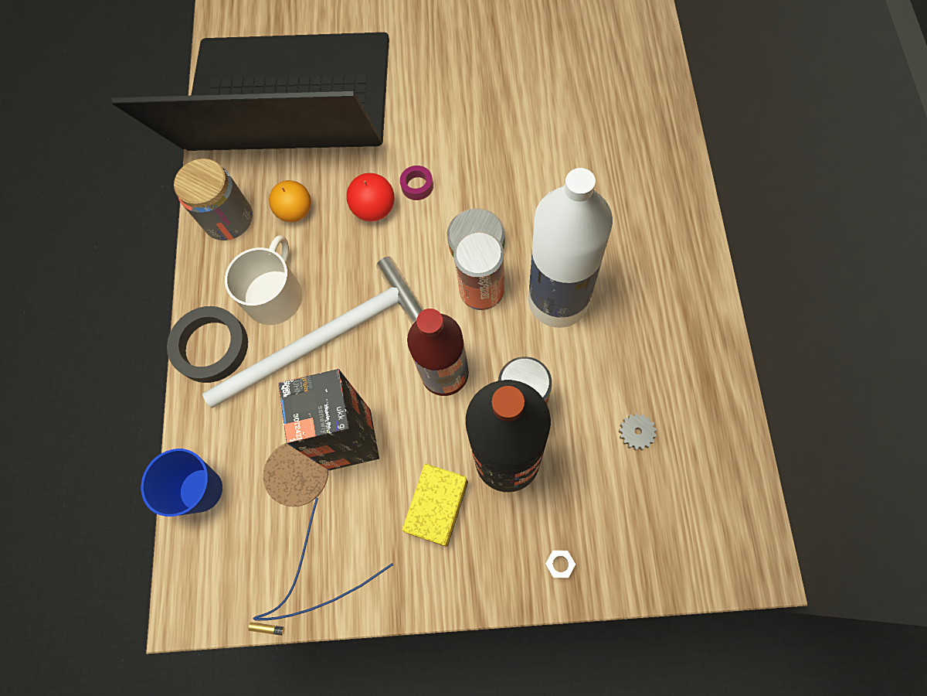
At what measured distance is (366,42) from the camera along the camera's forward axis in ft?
3.79

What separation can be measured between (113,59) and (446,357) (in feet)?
6.03

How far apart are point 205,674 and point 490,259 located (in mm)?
1179

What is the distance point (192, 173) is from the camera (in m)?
0.97

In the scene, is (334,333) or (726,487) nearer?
(726,487)

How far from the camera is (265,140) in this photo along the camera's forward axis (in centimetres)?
106.8

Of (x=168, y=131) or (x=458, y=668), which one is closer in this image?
(x=168, y=131)

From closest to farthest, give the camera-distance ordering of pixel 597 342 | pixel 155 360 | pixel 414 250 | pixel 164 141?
pixel 597 342 < pixel 414 250 < pixel 155 360 < pixel 164 141

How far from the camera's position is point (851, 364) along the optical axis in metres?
0.69

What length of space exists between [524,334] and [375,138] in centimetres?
38.7

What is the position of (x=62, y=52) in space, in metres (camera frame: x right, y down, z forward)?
(-1.217, -0.895, 2.079)

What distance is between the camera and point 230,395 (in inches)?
37.83

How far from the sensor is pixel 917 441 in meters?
0.60

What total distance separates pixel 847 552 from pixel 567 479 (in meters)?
0.33

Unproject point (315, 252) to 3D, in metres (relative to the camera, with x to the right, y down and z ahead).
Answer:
(-0.226, -0.146, 1.045)

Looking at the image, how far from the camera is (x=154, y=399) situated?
1.70m

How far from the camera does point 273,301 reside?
0.95 metres
